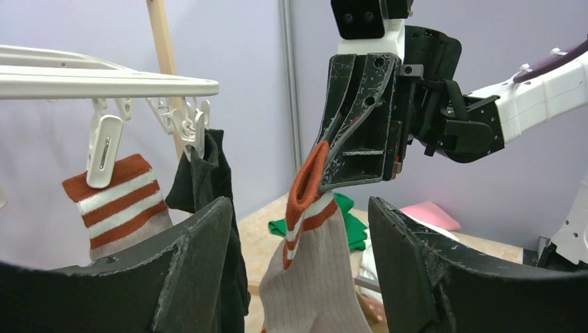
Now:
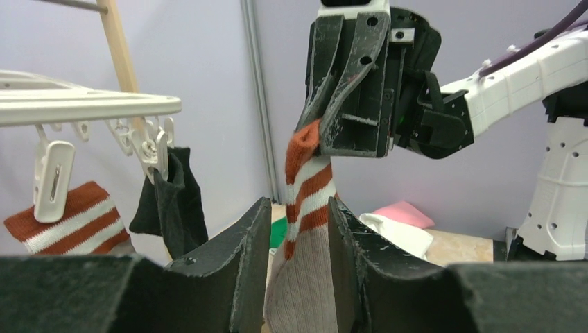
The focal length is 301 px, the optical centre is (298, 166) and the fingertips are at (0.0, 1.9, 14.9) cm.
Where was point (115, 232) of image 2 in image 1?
[154, 202]
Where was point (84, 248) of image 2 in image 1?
[126, 214]
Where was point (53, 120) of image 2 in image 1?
[104, 95]
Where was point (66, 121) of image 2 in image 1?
[115, 97]
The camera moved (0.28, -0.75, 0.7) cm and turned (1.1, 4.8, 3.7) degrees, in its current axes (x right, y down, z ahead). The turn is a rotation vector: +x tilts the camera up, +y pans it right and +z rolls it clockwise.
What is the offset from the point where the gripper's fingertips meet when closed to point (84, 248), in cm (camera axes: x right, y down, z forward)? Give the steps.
In image 1: (126, 214)
Lens distortion: small
Corrected for the turn = (126, 214) rotated by (-1.1, -4.8, -3.7) degrees = (94, 235)
Disparity in y = 235 - 248 = -13 px
Pixels from centre = 235 - 166 = 69 px
Depth = (focal length · move down - pixels from centre · move ahead) / disparity = (301 · (-0.75) - 69 · 0.7) / (-13) = (-225.75 - 48.3) / (-13) = -274.05 / (-13) = 21.1 cm
Right of the camera ≈ -15.2 cm
Down from the camera ≈ 5.8 cm
Offset = (right, down, depth) - fingertips = (-15.2, 5.8, 21.1) - (0.0, 1.9, 14.9) = (-15.2, 3.9, 6.2) cm
Would the fingertips close on that exact spot? no
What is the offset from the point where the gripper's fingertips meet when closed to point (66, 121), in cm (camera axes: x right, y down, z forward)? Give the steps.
In image 1: (115, 97)
Lens distortion: small, but there's too little parallax to triangulate reliably
Estimated depth ≈ 19.7 cm
Right of the camera ≈ -15.4 cm
Down from the camera ≈ -3.0 cm
Offset = (right, down, depth) - fingertips = (-15.4, -3.0, 19.7) - (0.0, 1.9, 14.9) = (-15.4, -4.9, 4.8) cm
Would the fingertips close on that exact spot? no
